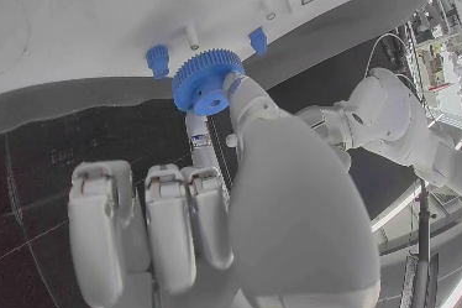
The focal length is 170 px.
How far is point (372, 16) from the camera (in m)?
0.260
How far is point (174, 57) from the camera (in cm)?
17.1
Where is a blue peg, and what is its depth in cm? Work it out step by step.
Pixel: (157, 59)
Endpoints: (157, 45), (157, 78)
Size in the image = 78 - 45 = 33 px
True size ~ 2.6 cm
Distance = focal length * true size / size in the image = 170 * 2.6 / 33 = 13.4 cm
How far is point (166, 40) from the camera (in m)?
0.136
